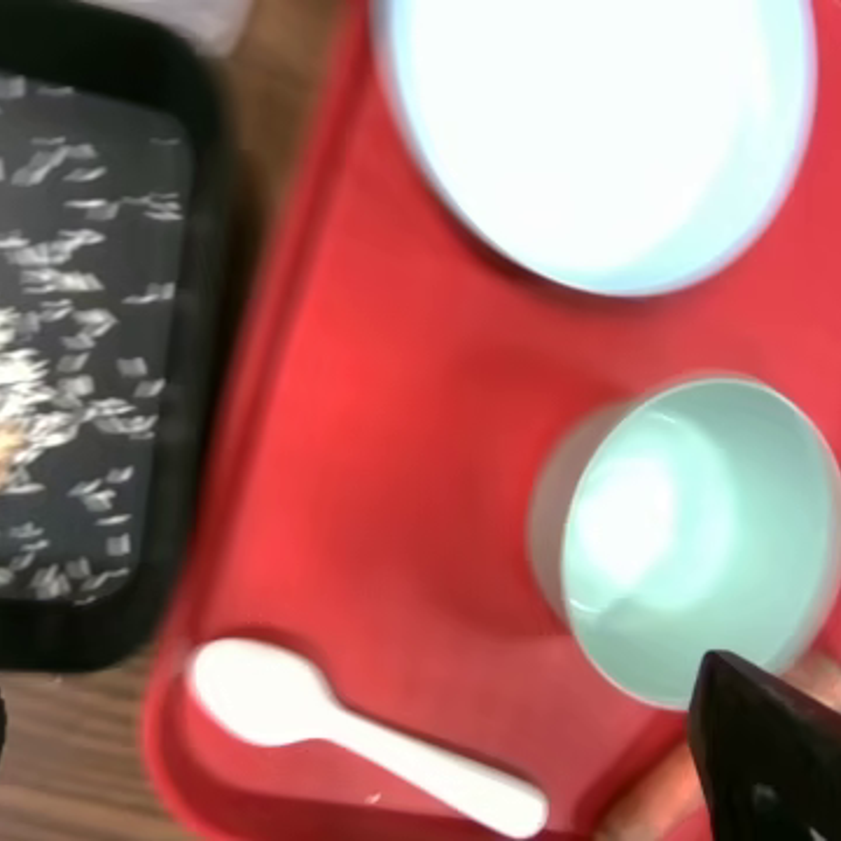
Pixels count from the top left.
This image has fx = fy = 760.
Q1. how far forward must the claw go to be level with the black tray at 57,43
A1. 17 cm.

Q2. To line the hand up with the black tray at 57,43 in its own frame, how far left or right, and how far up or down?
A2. Left: 8 cm, up: 8 cm.

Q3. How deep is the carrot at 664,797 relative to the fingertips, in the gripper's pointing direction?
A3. 14 cm.

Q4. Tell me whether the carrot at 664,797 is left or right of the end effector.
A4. Right.

